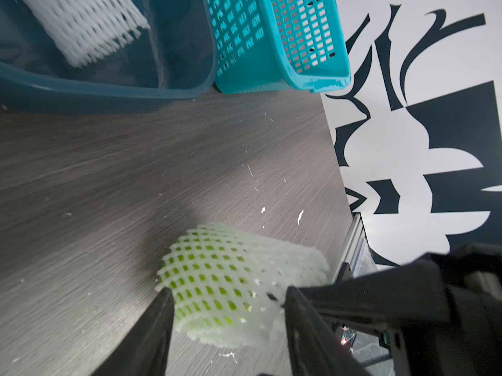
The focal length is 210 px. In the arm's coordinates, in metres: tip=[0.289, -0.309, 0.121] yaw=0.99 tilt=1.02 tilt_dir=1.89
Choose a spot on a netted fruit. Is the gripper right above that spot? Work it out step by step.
Netted fruit: at (212, 273)
Where the gripper would land: (132, 275)
Gap right in the picture ≈ 0.019 m
Gap up in the picture ≈ 0.006 m
Picture right, in the arm's axes = (cos(yaw), sin(yaw)) = (cos(0.99), sin(0.99)) = (0.549, 0.836)
Picture up, in the arm's axes = (-sin(yaw), cos(yaw)) = (-0.836, 0.549)
Move = gap right × picture right + gap up × picture up = 0.019 × (0.549, 0.836) + 0.006 × (-0.836, 0.549) = (0.005, 0.019) m
Target = tip + move = (0.289, -0.309) + (0.005, 0.019) = (0.294, -0.290) m
Distance to move = √(0.005² + 0.019²) = 0.01965 m
Lined up (within 0.02 m)? 0.01965 < 0.02, so yes
